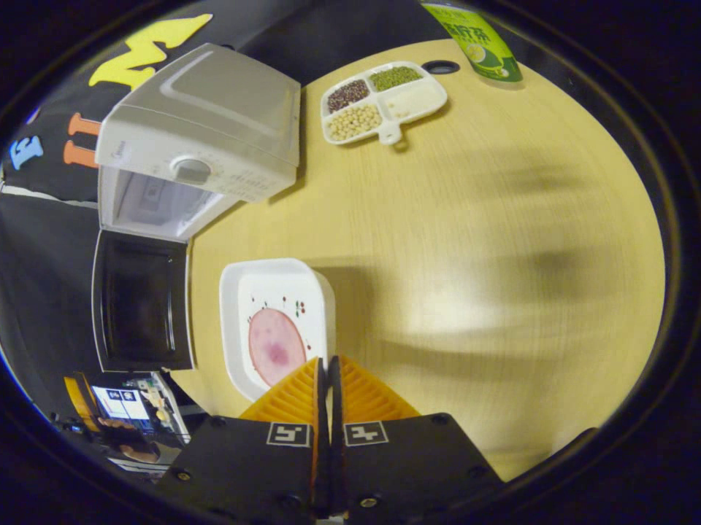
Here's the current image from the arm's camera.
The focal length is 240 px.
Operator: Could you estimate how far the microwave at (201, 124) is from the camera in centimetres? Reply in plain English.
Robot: 14.7 centimeters, roughly.
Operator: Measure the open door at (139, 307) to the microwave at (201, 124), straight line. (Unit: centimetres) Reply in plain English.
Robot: Roughly 47.1 centimeters in a straight line.
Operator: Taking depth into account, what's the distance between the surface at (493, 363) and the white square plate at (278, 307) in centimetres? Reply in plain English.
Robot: Somewhere around 18.6 centimeters.
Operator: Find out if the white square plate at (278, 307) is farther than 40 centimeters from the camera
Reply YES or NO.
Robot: NO
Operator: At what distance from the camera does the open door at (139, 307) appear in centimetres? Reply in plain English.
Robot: Roughly 35.4 centimeters from the viewpoint.
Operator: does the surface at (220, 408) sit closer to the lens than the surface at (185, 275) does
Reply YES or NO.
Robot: YES
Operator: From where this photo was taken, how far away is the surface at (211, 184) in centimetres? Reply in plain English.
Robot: Roughly 21.3 centimeters from the viewpoint.
